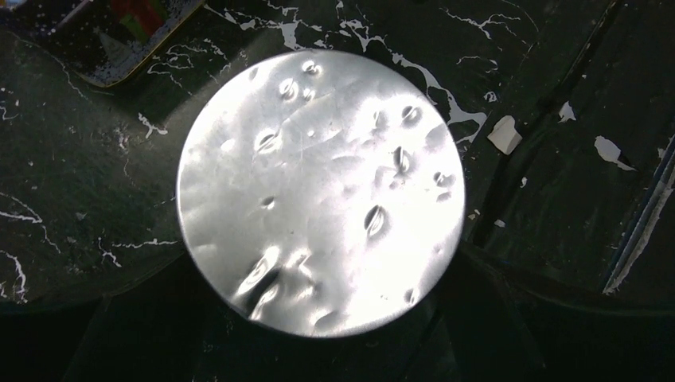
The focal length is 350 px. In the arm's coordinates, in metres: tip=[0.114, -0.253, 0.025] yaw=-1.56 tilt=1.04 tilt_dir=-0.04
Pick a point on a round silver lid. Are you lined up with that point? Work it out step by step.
Round silver lid: at (319, 199)
Spot straight below the gripper: (325, 235)
Gap right in the picture ≈ -0.006 m
Gap up in the picture ≈ 0.007 m
Picture right, in the arm's axes = (cos(yaw), sin(yaw)) = (cos(-1.56), sin(-1.56)) = (0.011, -1.000)
Picture up, in the arm's axes = (-sin(yaw), cos(yaw)) = (1.000, 0.011)
Move = gap right × picture right + gap up × picture up = -0.006 × (0.011, -1.000) + 0.007 × (1.000, 0.011) = (0.007, 0.006) m
Goal = tip + move = (0.114, -0.253) + (0.007, 0.006) = (0.121, -0.247) m
Length of the move = √(0.007² + 0.006²) = 0.009 m
Lined up (within 0.02 m)? 0.009 < 0.02, so yes
